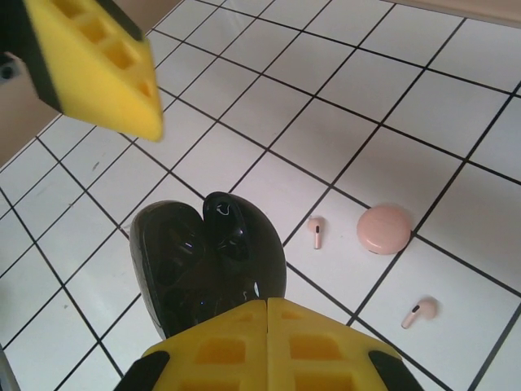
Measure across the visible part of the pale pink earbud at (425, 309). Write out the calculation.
Real size ~ 3.6 cm
Edge pixels: (408, 328), (436, 299)
Size in pixels = sqrt((436 - 408)**2 + (328 - 299)**2) = 40 px
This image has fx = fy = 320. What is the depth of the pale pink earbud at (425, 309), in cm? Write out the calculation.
Distance = focal length * real size / size in pixels = 320 * 3.6 / 40 = 28.8 cm
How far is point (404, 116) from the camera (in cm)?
37.9
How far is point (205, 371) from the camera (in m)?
0.057
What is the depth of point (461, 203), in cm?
31.7
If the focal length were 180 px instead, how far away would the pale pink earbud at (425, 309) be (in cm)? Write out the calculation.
Distance = focal length * real size / size in pixels = 180 * 3.6 / 40 = 16.2 cm
